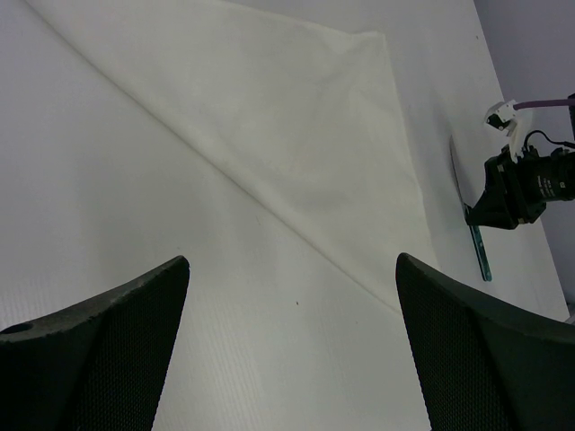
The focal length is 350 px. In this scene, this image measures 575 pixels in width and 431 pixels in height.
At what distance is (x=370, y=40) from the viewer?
0.506m

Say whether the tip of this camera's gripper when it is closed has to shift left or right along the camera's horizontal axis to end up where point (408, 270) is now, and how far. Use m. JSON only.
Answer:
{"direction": "right", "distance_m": 0.045}

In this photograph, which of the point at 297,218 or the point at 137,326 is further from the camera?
the point at 297,218

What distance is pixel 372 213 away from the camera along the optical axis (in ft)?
1.463

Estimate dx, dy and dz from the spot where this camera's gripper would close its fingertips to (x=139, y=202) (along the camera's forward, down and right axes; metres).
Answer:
(0.161, -0.031, -0.134)

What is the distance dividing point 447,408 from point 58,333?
102 mm

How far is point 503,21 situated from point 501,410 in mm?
862

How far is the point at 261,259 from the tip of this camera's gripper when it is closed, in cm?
21.4

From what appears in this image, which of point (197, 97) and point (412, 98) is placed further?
point (412, 98)

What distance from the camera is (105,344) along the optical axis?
85mm

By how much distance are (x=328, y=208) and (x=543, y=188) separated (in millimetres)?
268

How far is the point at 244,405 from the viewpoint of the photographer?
0.324 m

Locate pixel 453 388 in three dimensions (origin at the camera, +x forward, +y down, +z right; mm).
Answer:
(96, 47, 44)

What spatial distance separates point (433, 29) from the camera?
59.7cm

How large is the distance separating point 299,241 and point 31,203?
24.3cm

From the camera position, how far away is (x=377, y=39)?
20.28 inches

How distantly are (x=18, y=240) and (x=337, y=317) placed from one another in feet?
0.994

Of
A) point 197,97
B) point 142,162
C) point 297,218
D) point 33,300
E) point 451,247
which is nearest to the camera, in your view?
point 33,300

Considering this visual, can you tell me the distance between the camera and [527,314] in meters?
0.086

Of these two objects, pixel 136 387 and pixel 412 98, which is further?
pixel 412 98

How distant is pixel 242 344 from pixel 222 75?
0.276 meters

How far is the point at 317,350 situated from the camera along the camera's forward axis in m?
0.372

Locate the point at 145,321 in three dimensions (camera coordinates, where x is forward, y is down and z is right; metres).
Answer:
(0.107, 0.032, -0.045)

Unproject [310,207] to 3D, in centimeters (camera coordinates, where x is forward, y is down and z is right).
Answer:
(39.9, -1.0, 2.0)

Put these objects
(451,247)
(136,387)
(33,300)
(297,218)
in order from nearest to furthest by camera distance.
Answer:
(136,387) → (33,300) → (297,218) → (451,247)

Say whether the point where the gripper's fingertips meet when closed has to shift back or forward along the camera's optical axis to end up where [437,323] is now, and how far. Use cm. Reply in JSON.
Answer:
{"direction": "back", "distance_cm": 4.3}

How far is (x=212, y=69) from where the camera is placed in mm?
370
